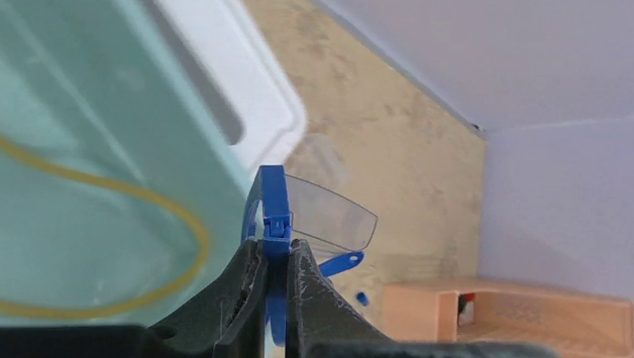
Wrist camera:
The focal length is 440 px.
1. Is the point at (469, 28) at less than 42 centimetres from the camera? True or false?
False.
2. Which is further into the scene, the point at (209, 263) or the point at (262, 124)?
The point at (262, 124).
3. The point at (258, 103) — depth in cm?
~46.2 centimetres.
4. For the point at (569, 25) and the point at (452, 51), which is farther from the camera?
The point at (452, 51).
